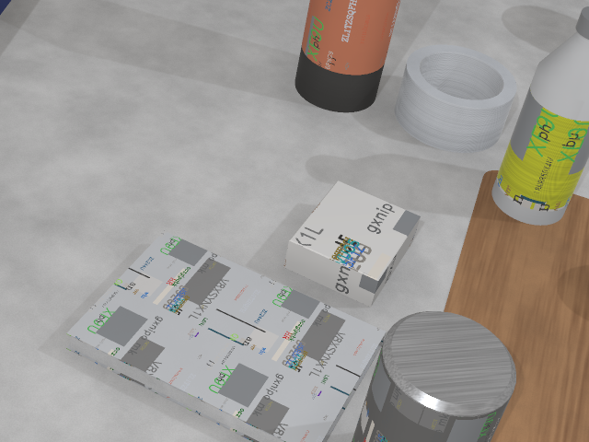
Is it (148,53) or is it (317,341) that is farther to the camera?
(148,53)

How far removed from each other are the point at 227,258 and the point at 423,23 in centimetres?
43.0

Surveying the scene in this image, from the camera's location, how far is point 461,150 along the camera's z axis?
88.6 cm

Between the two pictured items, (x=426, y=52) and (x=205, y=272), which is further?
(x=426, y=52)

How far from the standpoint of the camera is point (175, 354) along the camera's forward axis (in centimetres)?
64.4

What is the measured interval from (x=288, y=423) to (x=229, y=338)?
0.245 feet

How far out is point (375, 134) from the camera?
88.8cm

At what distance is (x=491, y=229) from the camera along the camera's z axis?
0.812 metres

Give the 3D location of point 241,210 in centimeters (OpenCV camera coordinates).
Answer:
(-4.1, -0.8, 78.3)

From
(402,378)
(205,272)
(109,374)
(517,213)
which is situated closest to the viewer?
(402,378)

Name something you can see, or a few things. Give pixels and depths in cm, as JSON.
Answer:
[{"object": "box", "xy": [352, 242], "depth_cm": 73.2}]

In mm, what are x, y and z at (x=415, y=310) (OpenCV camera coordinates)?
(87, 64, 730)

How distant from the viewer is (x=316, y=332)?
2.223ft

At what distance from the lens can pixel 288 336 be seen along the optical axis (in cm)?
67.1

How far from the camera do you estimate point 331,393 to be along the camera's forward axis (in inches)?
25.20

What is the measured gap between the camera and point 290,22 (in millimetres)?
1011

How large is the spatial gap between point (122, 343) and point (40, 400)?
61 mm

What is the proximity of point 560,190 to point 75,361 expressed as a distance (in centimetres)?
40.0
